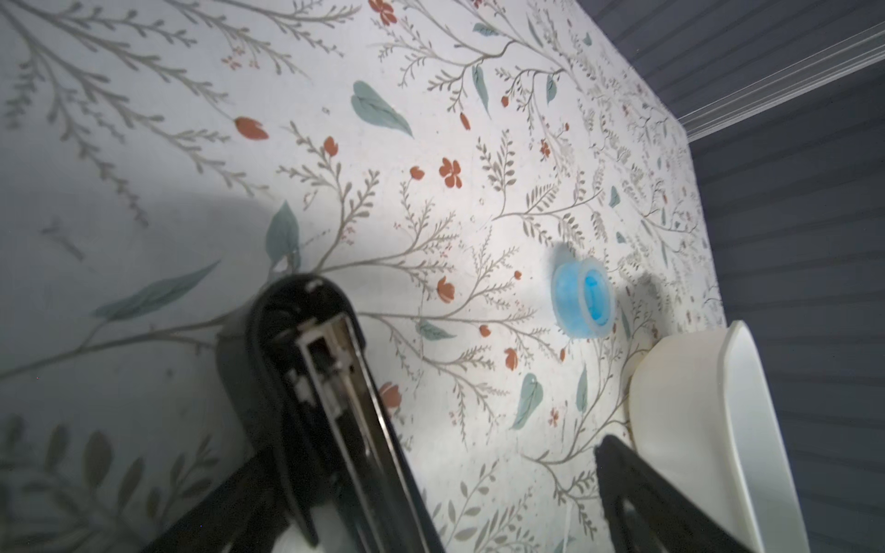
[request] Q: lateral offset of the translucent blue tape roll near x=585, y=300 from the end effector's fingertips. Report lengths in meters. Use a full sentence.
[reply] Compared with the fingertips, the translucent blue tape roll near x=585, y=300 sits off to the side by 0.092 meters to the right.
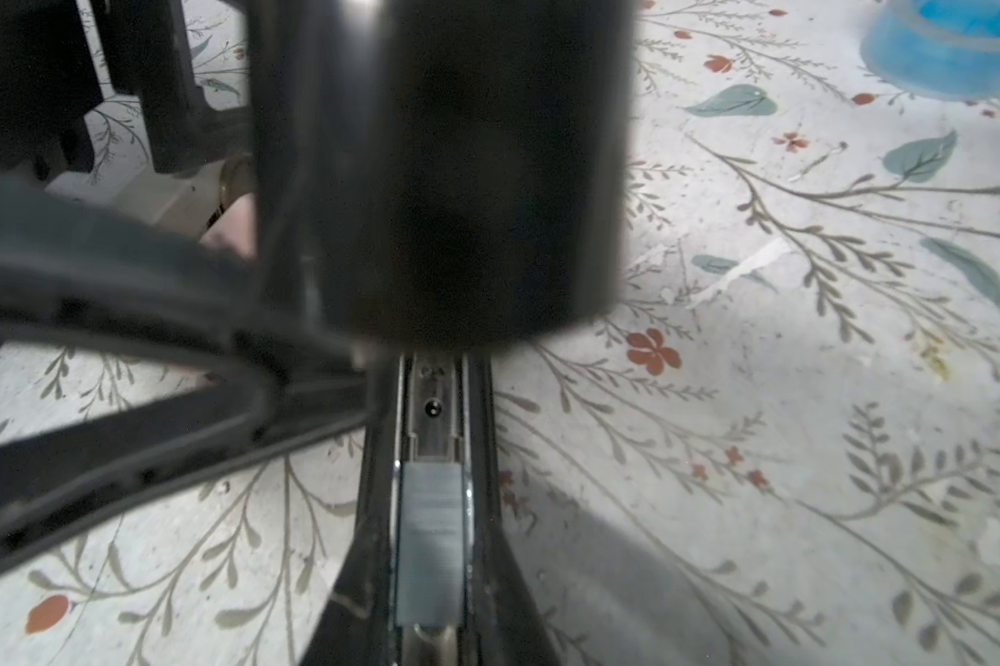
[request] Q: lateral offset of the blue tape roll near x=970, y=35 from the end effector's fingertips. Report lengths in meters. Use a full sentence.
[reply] Compared with the fingertips, the blue tape roll near x=970, y=35 sits off to the side by 0.190 meters to the right.
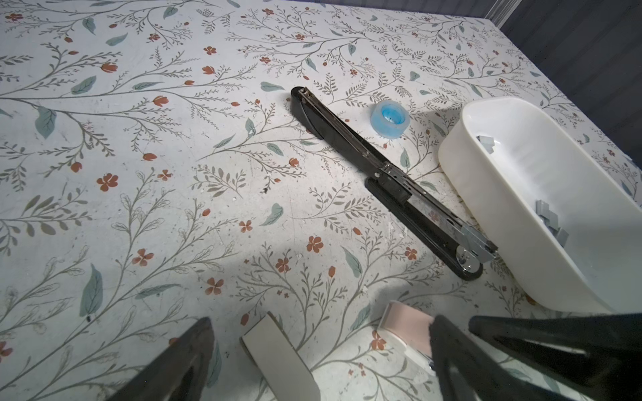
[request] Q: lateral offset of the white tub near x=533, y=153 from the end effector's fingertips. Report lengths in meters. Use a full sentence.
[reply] Compared with the fingertips, the white tub near x=533, y=153 sits off to the side by 0.311 meters to the right.
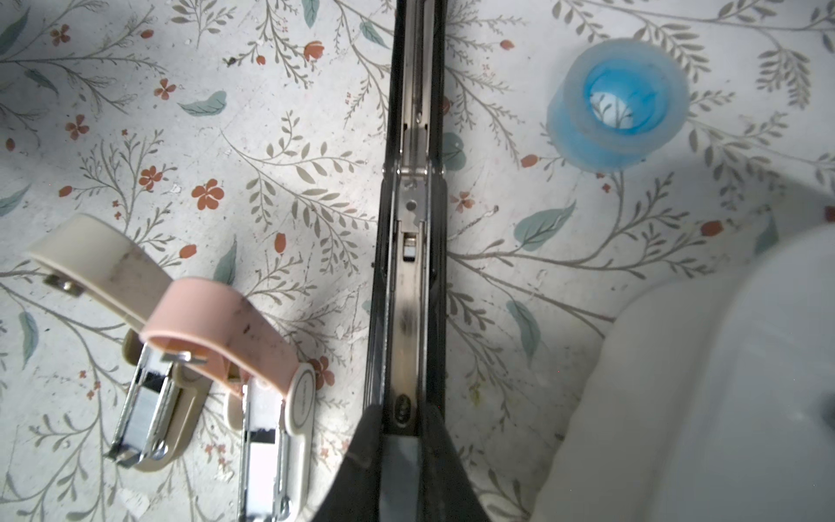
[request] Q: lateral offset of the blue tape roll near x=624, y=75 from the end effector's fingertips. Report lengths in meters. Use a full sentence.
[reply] Compared with the fingertips, the blue tape roll near x=624, y=75 sits off to the side by 0.102 meters to the right.
